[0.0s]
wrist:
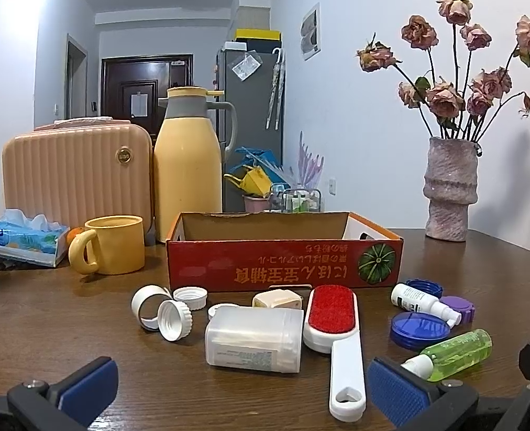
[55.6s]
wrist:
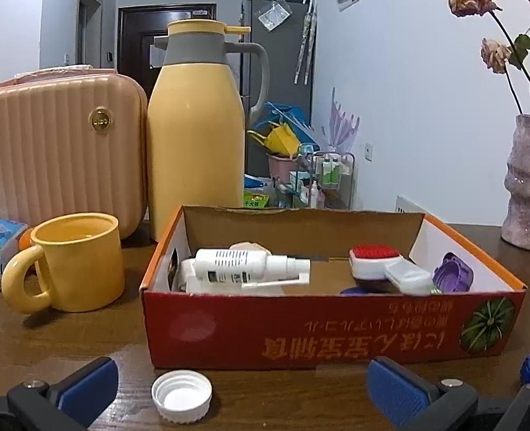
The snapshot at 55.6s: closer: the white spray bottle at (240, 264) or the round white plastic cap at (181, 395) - the round white plastic cap
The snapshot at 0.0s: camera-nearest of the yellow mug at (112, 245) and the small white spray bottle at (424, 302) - the small white spray bottle
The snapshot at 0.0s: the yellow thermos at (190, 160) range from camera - 729 mm
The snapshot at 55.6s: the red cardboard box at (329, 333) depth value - 276 mm
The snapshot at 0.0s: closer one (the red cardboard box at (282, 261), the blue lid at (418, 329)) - the blue lid
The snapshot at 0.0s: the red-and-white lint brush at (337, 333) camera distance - 342 mm
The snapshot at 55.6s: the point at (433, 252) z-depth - 455 mm
